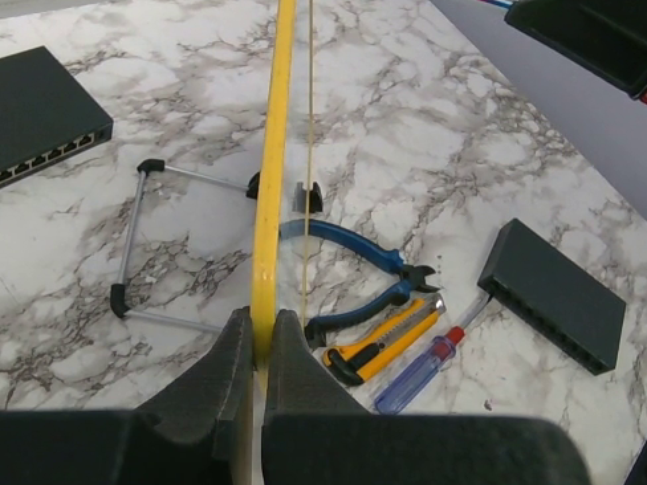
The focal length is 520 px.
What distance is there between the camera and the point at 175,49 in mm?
552

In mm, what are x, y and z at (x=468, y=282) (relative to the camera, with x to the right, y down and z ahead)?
(150, 42, 550)

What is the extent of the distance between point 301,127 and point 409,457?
549 mm

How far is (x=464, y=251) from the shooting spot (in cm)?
57.1

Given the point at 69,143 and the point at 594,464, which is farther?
the point at 594,464

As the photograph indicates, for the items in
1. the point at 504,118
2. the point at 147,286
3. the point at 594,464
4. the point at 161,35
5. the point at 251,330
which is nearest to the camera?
the point at 251,330

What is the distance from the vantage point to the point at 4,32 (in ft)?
1.554

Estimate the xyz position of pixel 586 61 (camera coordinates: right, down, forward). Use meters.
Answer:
(0.145, -0.100, 0.298)

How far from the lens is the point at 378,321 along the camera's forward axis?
0.472 m

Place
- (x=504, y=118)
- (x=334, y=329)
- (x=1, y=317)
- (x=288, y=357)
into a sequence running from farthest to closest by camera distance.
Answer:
(x=504, y=118)
(x=334, y=329)
(x=1, y=317)
(x=288, y=357)

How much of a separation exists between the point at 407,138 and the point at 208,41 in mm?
256

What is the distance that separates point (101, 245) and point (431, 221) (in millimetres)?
340

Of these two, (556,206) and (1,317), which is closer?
(1,317)

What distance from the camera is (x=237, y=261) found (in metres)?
0.446

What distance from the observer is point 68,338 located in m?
0.357

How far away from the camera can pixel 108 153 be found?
45.0cm

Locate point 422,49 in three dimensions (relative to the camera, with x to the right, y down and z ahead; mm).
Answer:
(139, -274, 753)

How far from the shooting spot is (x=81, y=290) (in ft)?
1.240

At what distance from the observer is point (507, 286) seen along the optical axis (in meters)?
0.533

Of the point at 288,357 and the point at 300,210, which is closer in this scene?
the point at 288,357

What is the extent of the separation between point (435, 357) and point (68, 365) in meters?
0.300

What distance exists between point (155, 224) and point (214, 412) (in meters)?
0.378

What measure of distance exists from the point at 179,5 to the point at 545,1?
0.439 m
